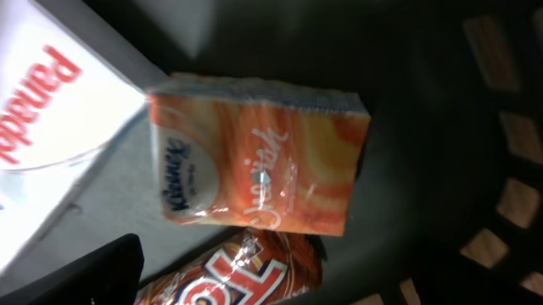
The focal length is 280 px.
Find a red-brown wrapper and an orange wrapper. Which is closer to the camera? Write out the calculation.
Red-brown wrapper: at (260, 269), depth ≈ 12.6 cm
Orange wrapper: at (259, 139), depth ≈ 9.0 cm
Comparison: 9.0 < 12.6
Closer to the camera: orange wrapper
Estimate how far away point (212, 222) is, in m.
0.103
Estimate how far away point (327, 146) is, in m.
0.090
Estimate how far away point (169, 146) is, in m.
0.089
